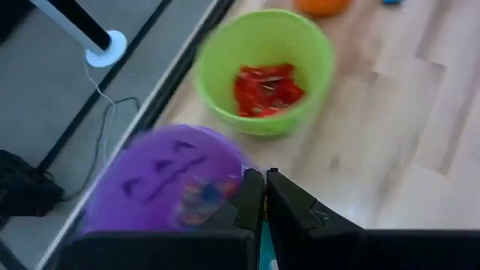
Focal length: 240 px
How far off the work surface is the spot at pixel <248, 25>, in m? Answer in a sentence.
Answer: Its height is 0.101 m.
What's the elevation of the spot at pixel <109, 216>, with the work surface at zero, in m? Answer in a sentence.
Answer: Its height is 0.107 m.
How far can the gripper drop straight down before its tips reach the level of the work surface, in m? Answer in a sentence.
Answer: The drop is 0.232 m.
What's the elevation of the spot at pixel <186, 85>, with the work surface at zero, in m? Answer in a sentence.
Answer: It's 0.000 m up.
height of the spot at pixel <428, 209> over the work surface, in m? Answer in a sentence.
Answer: Its height is 0.000 m.
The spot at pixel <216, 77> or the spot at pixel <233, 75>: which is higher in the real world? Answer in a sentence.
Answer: The spot at pixel <216, 77> is higher.
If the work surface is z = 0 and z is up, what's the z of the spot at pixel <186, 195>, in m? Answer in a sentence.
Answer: It's 0.015 m up.
